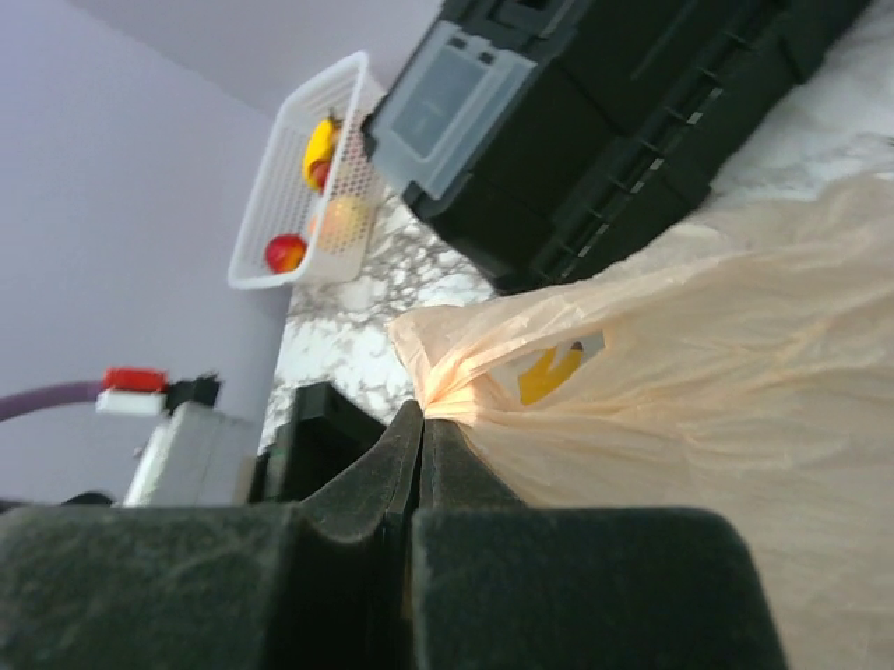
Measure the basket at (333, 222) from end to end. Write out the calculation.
Actual size ≈ 34.4 cm
Opposite edges: (290, 282), (359, 52)
Size in pixels = sqrt((359 - 290)^2 + (282 - 52)^2) = 240 px
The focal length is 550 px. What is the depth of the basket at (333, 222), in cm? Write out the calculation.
Depth = focal length * actual size / size in pixels = 550 * 34.4 / 240 = 78.8 cm
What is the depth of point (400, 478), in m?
0.091
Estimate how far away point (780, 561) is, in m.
0.270
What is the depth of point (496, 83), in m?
0.348
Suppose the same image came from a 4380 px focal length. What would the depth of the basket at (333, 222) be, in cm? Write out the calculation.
Depth = focal length * actual size / size in pixels = 4380 * 34.4 / 240 = 627.8 cm
